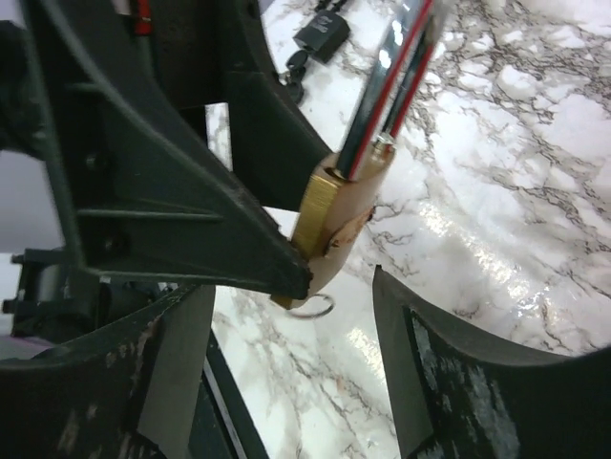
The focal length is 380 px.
The vertical direction in the picture that takes the brass padlock at x=338, y=201 to the black padlock at x=326, y=32 is up.
toward the brass padlock at x=338, y=201, the camera-relative depth direction for the black padlock at x=326, y=32: closer
